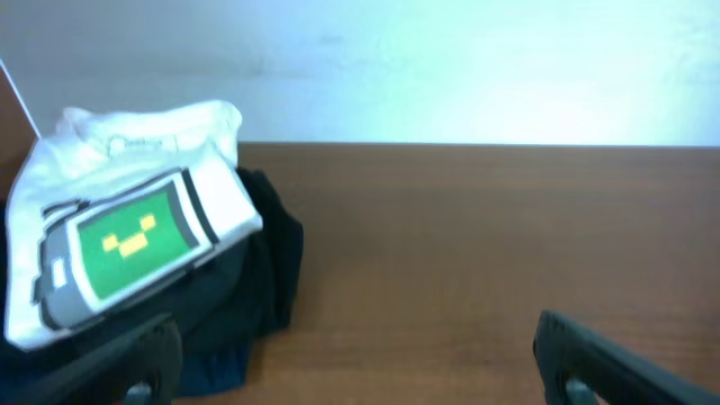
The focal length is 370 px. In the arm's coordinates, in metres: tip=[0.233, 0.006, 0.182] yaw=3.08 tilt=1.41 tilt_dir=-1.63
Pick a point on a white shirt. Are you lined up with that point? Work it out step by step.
White shirt: pixel (125, 226)
Where the gripper would land, going straight down: below the image
Gap right in the image ≈ -0.150 m
Gap up in the image ≈ 0.120 m
Image right, in the arm's axes = (cos(yaw), sin(yaw)) = (cos(3.08), sin(3.08)) = (-0.998, 0.062)
Image up, in the arm's axes = (-sin(yaw), cos(yaw)) = (-0.062, -0.998)
Move = gap right · image right + gap up · image up = -0.150 · (-0.998, 0.062) + 0.120 · (-0.062, -0.998) = (0.142, -0.129) m
New position = tip + move = (0.233, 0.006) + (0.142, -0.129) = (0.375, -0.123) m
Distance to move = √(0.142² + (-0.129)²) = 0.192 m
Lined up (within 0.02 m)? 0.192 ≥ 0.02, so no
